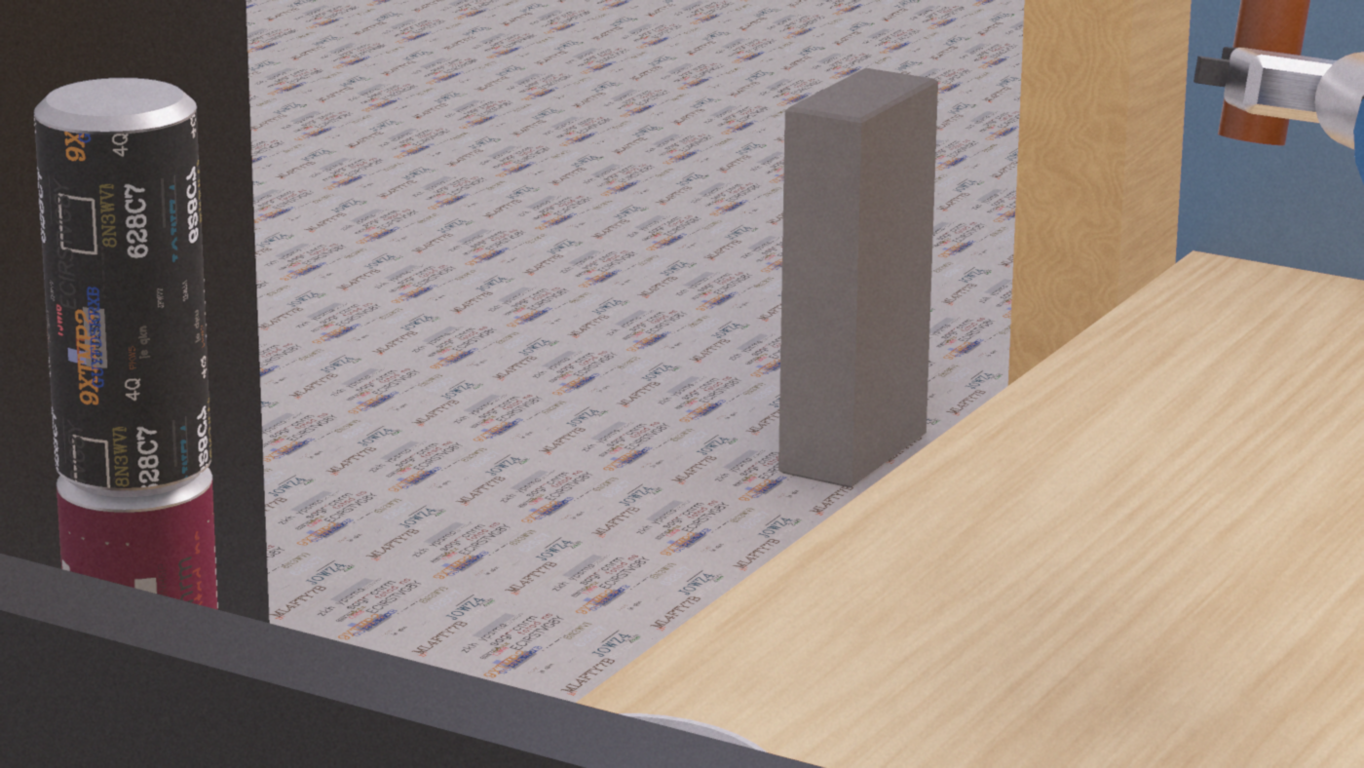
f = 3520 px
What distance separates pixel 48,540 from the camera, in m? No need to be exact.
2.9
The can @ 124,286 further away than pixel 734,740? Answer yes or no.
no
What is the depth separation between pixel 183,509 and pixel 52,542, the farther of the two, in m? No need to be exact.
1.7
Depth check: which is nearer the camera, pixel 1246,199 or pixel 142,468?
pixel 142,468
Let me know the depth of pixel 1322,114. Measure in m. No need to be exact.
1.5
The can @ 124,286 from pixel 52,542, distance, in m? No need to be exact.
1.7
